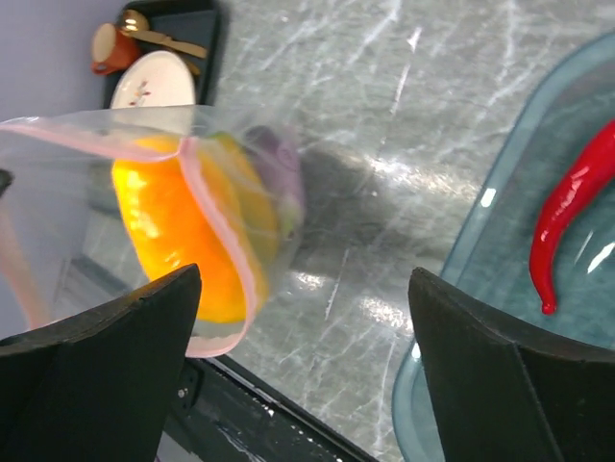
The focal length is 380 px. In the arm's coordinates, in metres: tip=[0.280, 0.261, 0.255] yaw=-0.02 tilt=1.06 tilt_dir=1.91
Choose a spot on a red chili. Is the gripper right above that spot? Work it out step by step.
Red chili: pixel (592, 170)
Spot straight below the gripper: (448, 267)
Offset right in the picture ~ 0.112 m
Offset up in the picture ~ 0.072 m
Picture right, in the arm's axes = (cos(yaw), sin(yaw)) = (cos(-0.02), sin(-0.02)) = (1.000, -0.020)
Picture up, in the arm's axes = (-sin(yaw), cos(yaw)) = (0.020, 1.000)
Move = offset right * picture right + offset up * picture up = 0.112 * (1.000, -0.020) + 0.072 * (0.020, 1.000) = (0.113, 0.070) m
New position = tip + move = (0.280, 0.261) + (0.113, 0.070) = (0.393, 0.331) m
Distance to move = sqrt(0.113**2 + 0.070**2) = 0.133 m
Lined up (within 0.02 m)? 0.133 >= 0.02, so no
